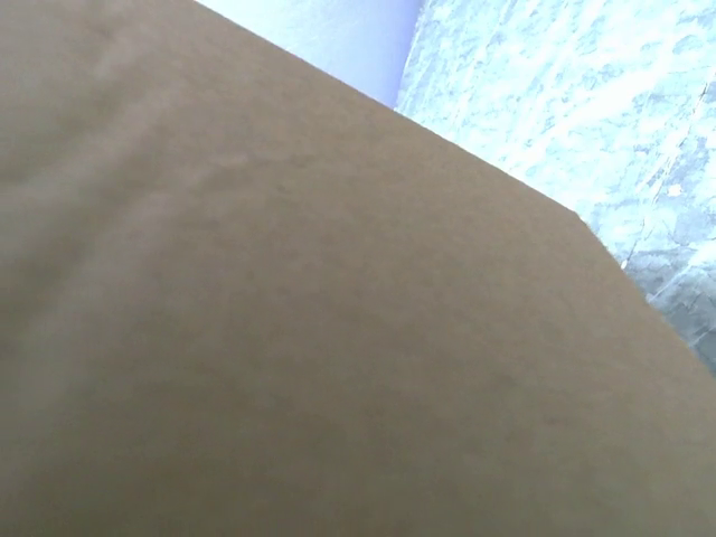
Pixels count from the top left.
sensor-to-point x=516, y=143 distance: 35 centimetres
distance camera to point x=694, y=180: 21 centimetres
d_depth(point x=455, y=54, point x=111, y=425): 46 centimetres
